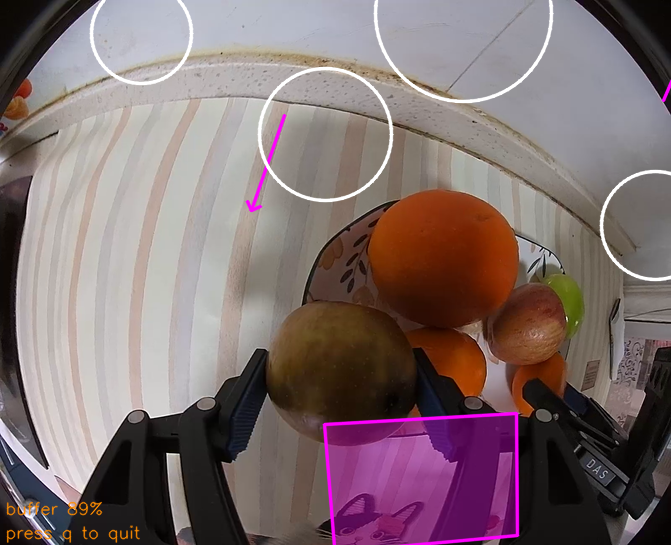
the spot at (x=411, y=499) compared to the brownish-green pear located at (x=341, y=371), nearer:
brownish-green pear located at (x=341, y=371)
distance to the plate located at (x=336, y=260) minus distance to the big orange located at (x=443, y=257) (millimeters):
44
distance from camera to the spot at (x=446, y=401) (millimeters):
73
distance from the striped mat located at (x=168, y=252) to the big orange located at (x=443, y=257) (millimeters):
173
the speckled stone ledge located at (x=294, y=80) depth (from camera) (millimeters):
143
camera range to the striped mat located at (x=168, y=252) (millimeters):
153
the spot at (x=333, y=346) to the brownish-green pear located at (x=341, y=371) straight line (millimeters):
9
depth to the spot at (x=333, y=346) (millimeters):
85
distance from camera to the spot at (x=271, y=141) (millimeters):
167
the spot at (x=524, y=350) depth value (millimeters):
138
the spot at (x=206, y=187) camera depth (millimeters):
158
